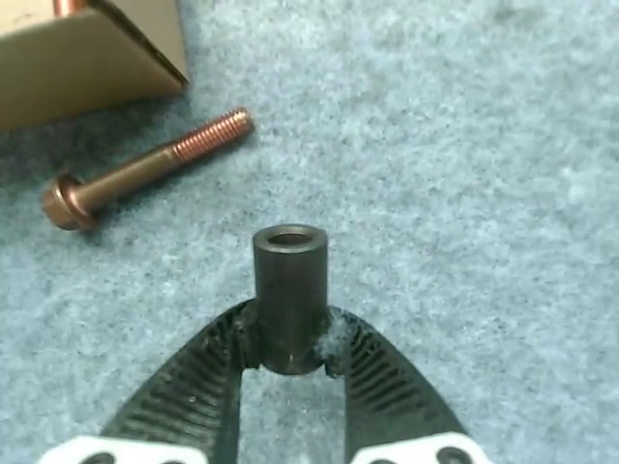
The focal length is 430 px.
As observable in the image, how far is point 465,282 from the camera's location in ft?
0.465

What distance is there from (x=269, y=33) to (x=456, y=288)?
0.355 ft

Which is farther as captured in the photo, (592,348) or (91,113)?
(91,113)

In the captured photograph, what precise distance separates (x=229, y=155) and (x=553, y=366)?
0.127 metres

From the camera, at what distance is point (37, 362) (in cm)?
15.9

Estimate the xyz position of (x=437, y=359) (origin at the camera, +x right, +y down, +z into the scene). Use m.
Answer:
(0.038, 0.041, 0.142)

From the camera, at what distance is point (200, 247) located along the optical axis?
0.153 metres

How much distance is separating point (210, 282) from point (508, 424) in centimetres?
10.8

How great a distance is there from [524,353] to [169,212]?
5.03 inches

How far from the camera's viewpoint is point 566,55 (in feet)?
0.463

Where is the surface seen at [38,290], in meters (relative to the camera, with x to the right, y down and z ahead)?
(-0.103, 0.021, 0.160)

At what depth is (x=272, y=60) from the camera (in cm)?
15.3

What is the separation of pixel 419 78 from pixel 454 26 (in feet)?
0.067

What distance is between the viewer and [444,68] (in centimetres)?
14.5

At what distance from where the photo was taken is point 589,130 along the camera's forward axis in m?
0.139

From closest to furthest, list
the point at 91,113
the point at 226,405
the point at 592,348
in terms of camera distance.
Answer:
the point at 226,405 → the point at 592,348 → the point at 91,113

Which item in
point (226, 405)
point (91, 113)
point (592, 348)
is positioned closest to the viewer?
point (226, 405)

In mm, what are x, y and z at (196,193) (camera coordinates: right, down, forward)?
(-44, -14, 154)

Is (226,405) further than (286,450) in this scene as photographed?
No

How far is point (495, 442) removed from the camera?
13.9 centimetres

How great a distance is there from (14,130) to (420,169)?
0.492ft

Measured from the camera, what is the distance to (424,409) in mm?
87

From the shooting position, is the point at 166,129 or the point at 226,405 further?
the point at 166,129
